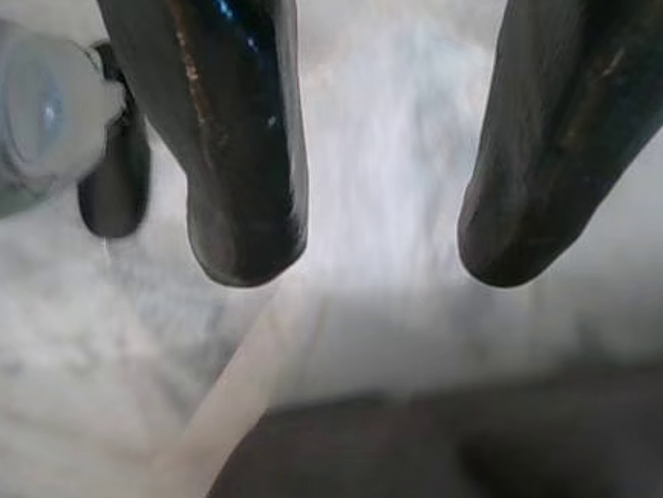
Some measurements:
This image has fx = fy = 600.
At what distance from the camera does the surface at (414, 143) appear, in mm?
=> 667 millimetres
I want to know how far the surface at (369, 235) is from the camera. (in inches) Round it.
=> 26 inches
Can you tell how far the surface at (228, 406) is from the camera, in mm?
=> 654 millimetres
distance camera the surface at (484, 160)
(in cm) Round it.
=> 9 centimetres
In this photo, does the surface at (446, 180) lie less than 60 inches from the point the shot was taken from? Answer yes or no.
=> Yes
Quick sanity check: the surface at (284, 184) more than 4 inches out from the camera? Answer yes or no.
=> No
